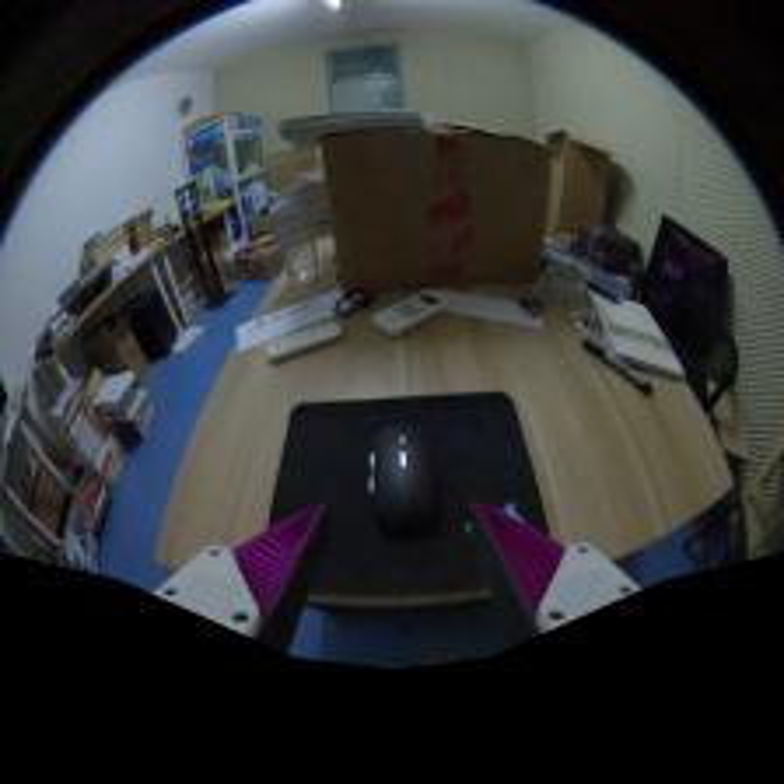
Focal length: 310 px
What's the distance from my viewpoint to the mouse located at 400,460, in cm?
25.8 centimetres.
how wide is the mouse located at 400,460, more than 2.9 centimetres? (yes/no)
Yes.
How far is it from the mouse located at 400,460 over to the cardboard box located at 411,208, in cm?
40.4 centimetres.
